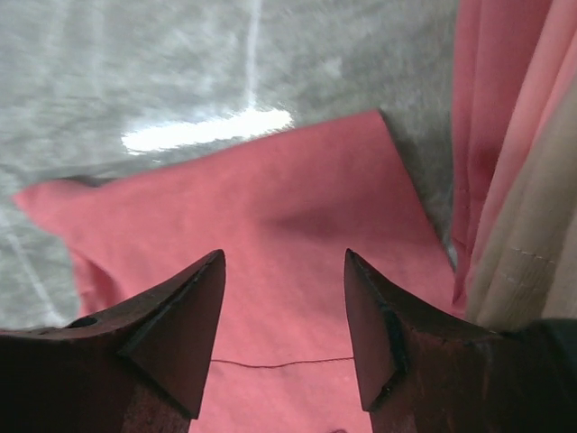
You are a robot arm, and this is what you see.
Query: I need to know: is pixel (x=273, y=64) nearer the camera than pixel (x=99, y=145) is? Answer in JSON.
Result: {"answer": true}
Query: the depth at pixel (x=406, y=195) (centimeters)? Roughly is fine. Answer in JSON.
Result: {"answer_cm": 15}
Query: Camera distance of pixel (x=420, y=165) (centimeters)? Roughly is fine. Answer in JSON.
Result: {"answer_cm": 15}
